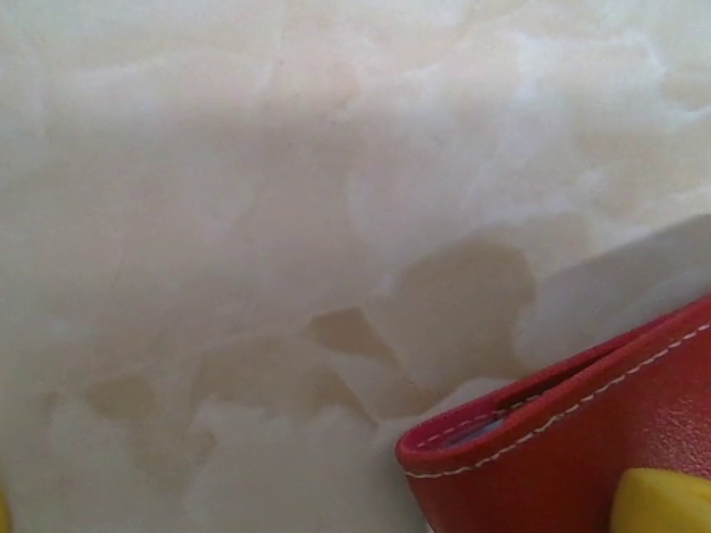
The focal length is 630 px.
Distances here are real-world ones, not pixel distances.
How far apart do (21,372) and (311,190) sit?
0.171ft

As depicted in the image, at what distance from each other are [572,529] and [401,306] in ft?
0.137

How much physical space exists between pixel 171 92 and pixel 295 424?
0.183 ft

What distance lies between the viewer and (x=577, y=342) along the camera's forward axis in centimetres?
11.3

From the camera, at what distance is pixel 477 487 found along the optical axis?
0.297ft

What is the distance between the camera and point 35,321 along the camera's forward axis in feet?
0.292

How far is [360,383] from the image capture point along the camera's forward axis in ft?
0.338

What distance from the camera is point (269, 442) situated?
99 mm

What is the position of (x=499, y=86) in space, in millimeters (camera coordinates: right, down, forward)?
(24, -30, 107)

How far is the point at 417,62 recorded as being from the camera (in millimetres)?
103

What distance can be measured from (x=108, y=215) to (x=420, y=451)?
0.059 meters

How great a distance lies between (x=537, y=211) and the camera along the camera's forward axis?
4.33 inches

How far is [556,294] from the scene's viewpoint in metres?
0.112

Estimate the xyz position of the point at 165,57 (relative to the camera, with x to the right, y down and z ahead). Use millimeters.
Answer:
(-29, -32, 92)

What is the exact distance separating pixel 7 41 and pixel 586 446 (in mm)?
104

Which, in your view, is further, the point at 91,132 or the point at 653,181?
the point at 653,181

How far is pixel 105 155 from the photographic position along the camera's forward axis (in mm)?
90

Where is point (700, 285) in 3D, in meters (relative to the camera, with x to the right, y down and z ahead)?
(0.063, 0.004, 0.119)
